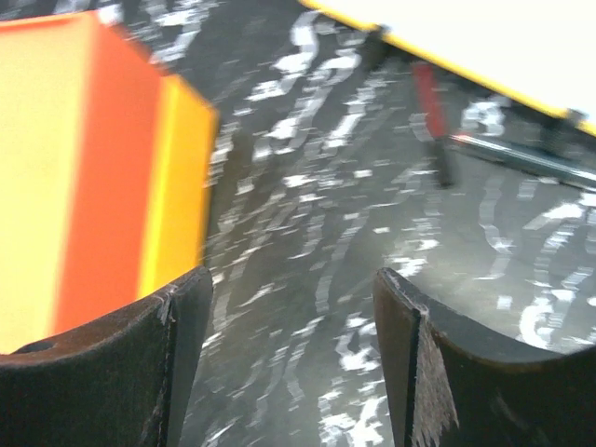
**Would the spot at (128, 103) be farther from the viewpoint than the spot at (217, 339)?**
no

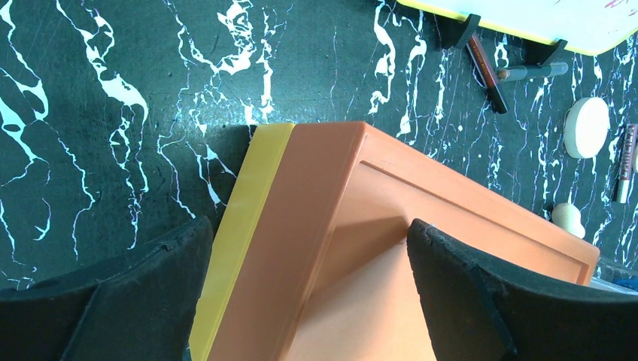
**Would the spot at (183, 311) be farther from the viewpoint than the spot at (57, 77)?**
no

